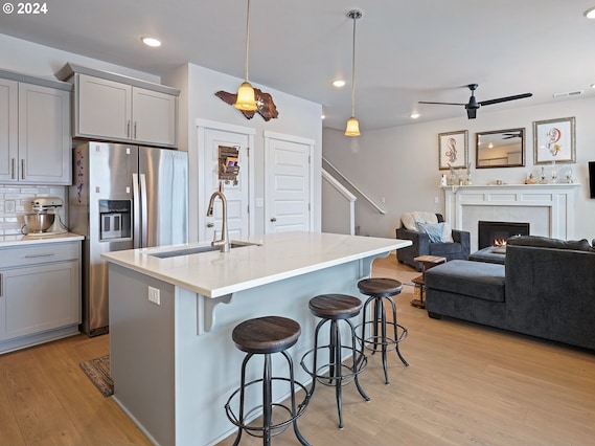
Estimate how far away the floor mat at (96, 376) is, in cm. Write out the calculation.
Opposite edges: (94, 358), (106, 397)
Real size ≈ 29.4 cm
Size in pixels = √((106 - 94)² + (397 - 358)²) = 41 px
Focal length ≈ 340 px
Distance = focal length · real size / size in pixels = 340 · 29.4 / 41 = 243.8 cm
